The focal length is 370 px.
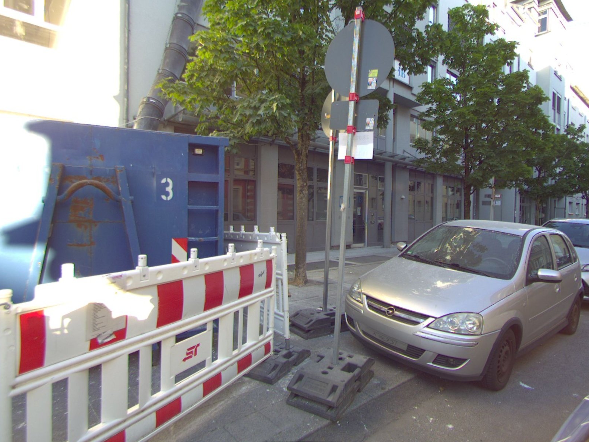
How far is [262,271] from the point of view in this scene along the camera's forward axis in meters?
8.40

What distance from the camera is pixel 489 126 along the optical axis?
37.7ft

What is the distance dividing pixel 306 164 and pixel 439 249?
882 centimetres

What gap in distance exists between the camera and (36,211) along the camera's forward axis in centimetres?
300

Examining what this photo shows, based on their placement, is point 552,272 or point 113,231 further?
point 552,272

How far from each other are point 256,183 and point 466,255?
8.05m

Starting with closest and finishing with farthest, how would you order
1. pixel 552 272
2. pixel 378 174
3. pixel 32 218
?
pixel 32 218, pixel 552 272, pixel 378 174

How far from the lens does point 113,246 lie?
3.29 meters

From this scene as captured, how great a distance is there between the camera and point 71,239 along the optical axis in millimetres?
3137

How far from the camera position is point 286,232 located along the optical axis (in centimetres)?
357

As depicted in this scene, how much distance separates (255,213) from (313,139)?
2853 mm

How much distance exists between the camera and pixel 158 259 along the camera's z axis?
324cm

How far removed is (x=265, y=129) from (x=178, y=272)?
3941 millimetres

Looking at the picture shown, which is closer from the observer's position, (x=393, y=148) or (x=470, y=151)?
(x=470, y=151)

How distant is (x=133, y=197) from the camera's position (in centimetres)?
319

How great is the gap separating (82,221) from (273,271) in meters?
5.58

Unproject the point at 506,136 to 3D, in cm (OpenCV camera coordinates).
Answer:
(658, -251, 1112)

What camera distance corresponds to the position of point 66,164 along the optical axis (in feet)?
9.88

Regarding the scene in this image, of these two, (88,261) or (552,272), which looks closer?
(88,261)

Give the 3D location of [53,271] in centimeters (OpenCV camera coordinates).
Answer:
(-199, 40, 309)

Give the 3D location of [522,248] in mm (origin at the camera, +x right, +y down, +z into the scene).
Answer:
(2429, 283, 3836)

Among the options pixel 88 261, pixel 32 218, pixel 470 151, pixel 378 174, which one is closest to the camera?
pixel 32 218

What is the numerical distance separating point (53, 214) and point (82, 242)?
342 millimetres
